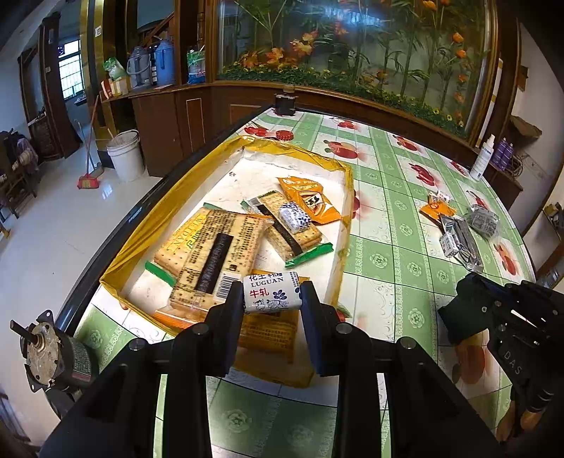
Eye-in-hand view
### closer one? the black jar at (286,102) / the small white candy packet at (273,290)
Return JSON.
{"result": "small white candy packet"}

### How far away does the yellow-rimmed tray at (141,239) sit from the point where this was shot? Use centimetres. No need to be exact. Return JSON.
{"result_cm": 18}

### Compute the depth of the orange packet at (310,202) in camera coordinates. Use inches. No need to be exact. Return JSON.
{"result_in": 10}

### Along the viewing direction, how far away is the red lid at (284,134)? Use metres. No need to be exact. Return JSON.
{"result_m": 0.43}

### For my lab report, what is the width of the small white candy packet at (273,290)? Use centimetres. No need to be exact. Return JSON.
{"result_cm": 3}

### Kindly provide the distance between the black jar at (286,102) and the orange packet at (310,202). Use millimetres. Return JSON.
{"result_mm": 424}

